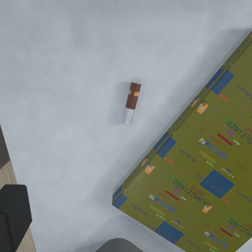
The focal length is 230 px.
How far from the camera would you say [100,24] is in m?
0.217

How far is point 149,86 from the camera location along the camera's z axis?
0.770 feet

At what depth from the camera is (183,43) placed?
22.2 centimetres

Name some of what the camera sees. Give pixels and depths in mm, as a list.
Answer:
- book (201, 167): 241 mm
- battery (131, 103): 229 mm

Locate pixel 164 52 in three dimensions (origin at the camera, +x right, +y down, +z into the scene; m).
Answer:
(0.038, -0.072, 0.225)

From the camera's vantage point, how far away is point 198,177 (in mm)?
244

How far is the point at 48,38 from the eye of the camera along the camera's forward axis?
0.221m

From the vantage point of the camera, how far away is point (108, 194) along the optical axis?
273 mm

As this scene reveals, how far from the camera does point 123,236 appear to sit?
29.0 cm

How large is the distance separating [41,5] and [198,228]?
28.7 cm

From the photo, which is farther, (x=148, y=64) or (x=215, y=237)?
(x=215, y=237)

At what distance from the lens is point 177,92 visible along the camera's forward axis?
9.31 inches

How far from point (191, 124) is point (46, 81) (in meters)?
0.153

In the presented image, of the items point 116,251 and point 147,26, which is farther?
point 116,251

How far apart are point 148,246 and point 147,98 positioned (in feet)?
0.637

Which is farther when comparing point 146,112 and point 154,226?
point 154,226

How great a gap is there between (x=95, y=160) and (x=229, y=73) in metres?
0.165

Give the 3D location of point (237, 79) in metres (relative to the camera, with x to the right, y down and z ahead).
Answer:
(0.105, -0.043, 0.214)
